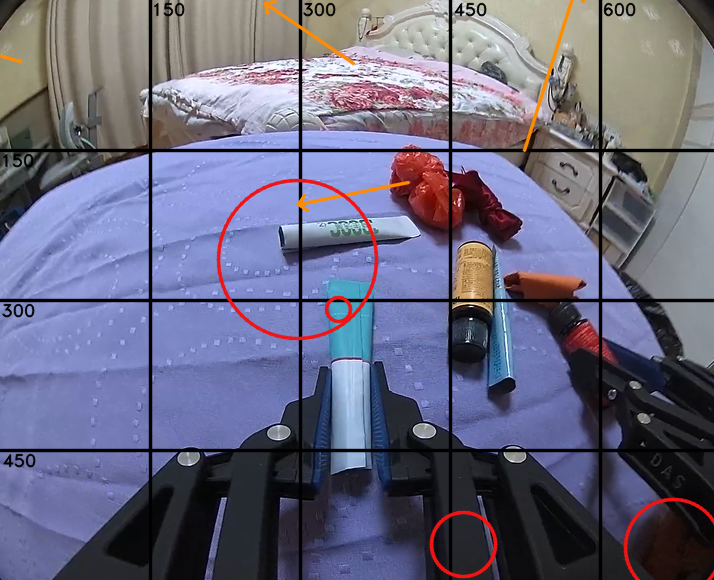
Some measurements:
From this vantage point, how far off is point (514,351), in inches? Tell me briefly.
Point (514,351) has a depth from the camera of 5.6 in.
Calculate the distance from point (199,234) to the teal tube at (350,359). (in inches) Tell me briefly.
The distance separating point (199,234) and the teal tube at (350,359) is roughly 5.7 in.
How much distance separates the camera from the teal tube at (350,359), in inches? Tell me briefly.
The camera sees the teal tube at (350,359) at a depth of 4.6 in.
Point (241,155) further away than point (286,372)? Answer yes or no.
yes
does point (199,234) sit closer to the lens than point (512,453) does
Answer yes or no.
no
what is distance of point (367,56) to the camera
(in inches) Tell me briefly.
Relative to the camera, point (367,56) sits at a depth of 67.1 in.
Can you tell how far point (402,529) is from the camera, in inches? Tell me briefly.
The estimated depth of point (402,529) from the camera is 3.3 in.
